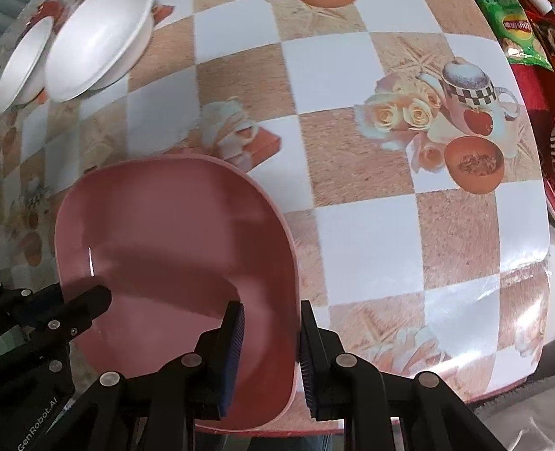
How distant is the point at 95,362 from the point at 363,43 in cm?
27.6

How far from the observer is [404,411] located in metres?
0.060

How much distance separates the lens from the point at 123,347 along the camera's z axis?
0.133 m

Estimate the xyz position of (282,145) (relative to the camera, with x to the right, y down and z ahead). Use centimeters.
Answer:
(0.3, -5.1, 16.7)

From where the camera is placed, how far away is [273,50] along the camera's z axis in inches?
6.45

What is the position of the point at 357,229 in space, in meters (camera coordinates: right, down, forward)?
(0.049, 0.002, 0.162)

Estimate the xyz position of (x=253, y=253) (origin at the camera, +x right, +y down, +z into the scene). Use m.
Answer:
(-0.011, 0.013, 0.123)

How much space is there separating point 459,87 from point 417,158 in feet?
0.234

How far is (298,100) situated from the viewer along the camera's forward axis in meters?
0.163

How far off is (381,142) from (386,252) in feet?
0.225

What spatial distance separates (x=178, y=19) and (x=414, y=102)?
0.201m

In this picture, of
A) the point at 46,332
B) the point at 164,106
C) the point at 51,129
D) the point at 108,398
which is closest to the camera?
the point at 108,398

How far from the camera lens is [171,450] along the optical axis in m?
0.039

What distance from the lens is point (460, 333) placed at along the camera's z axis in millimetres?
149

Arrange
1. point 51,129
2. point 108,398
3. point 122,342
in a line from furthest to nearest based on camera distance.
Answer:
point 51,129, point 122,342, point 108,398

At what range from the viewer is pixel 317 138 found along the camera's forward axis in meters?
0.163

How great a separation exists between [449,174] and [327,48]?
11.8cm

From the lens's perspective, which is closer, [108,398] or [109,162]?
[108,398]

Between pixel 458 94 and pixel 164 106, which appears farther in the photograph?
pixel 164 106

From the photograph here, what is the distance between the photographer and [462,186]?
148mm

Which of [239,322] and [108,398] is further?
[239,322]

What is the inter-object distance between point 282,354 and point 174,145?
0.152 m

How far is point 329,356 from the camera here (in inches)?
3.15
